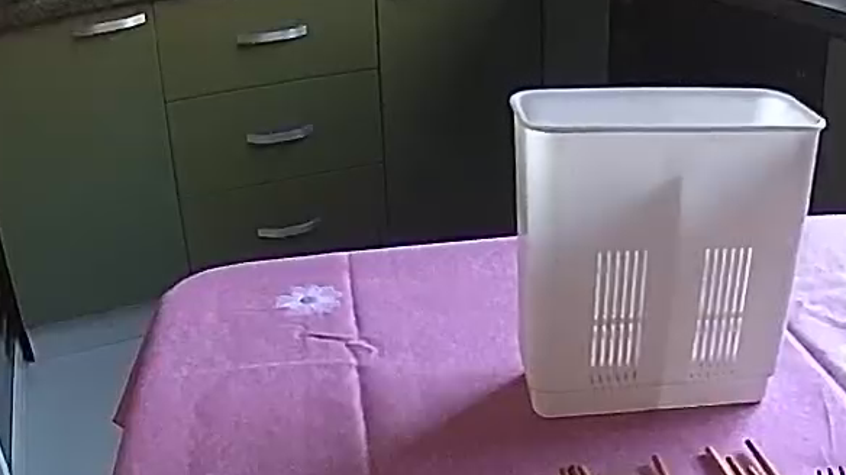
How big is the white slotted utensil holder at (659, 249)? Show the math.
Physical size ≈ 16.7 cm
Edge pixels: (666, 87), (678, 409)
Size in pixels = √((678 − 666)² + (409 − 87)²) = 322 px
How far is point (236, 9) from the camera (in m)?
1.71
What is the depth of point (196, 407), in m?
0.48
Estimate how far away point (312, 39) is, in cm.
179.6
